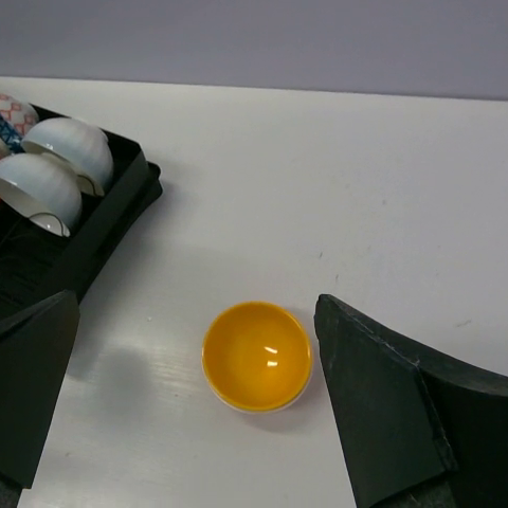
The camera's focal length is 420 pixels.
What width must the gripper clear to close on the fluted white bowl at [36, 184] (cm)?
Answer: 10 cm
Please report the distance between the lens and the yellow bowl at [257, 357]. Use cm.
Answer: 46 cm
